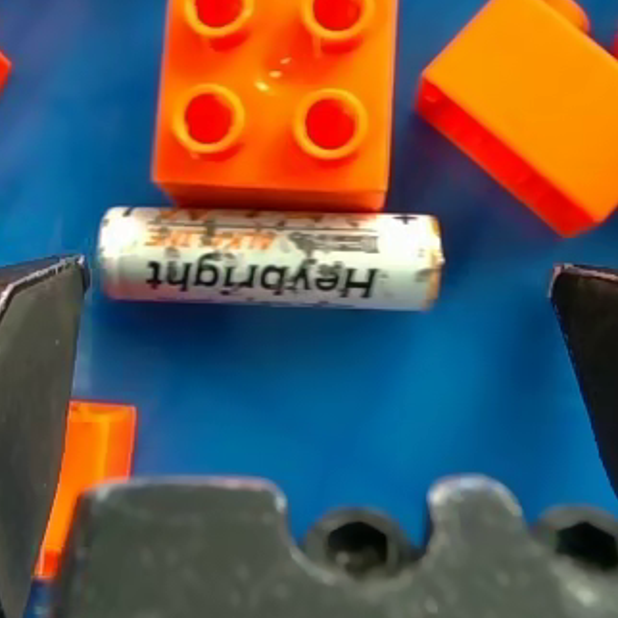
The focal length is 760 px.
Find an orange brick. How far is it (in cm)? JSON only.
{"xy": [279, 66], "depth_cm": 9.5}
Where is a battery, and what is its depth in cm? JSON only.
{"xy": [158, 254], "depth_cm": 10.2}
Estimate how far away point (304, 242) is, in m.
0.10
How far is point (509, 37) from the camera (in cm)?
9.7
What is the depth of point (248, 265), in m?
0.10
